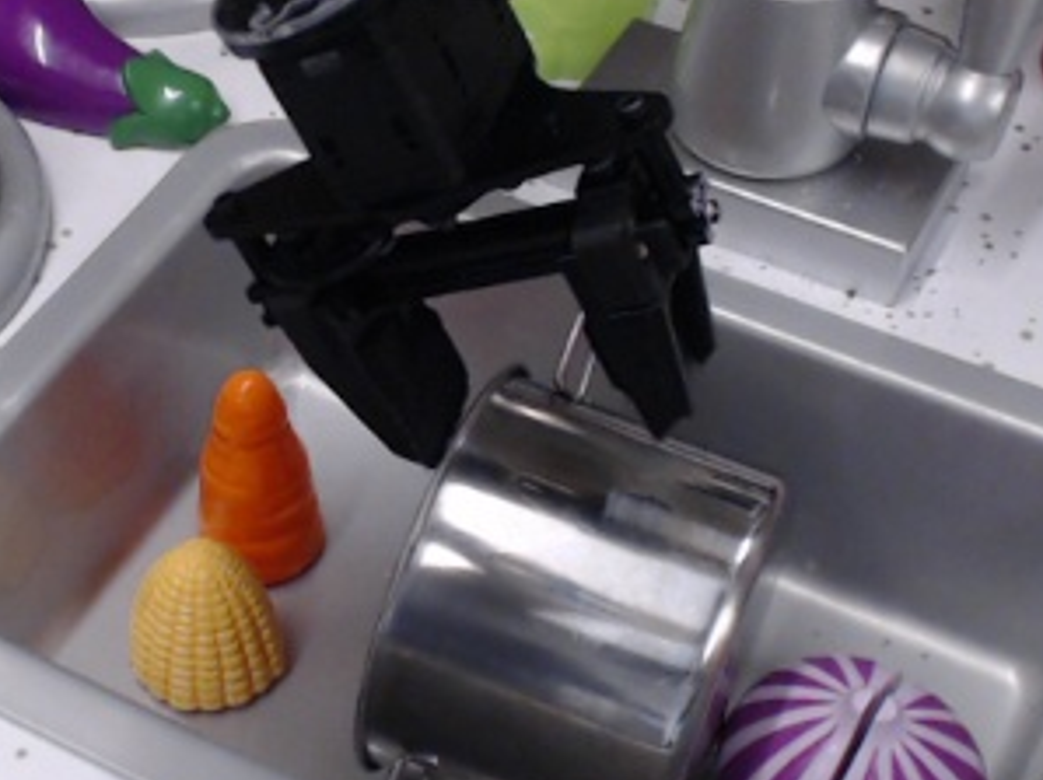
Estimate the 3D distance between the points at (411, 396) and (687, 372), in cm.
5.8
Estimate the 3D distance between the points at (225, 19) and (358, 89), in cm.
2.7
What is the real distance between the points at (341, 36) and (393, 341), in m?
0.083
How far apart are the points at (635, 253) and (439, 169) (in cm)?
3.9
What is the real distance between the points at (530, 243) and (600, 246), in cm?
2.1
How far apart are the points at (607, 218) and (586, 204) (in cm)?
0.6
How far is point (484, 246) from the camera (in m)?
0.407
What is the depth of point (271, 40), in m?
0.371
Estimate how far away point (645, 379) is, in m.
0.404
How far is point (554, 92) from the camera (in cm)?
40.0
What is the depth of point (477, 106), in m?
0.398
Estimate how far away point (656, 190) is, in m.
0.386
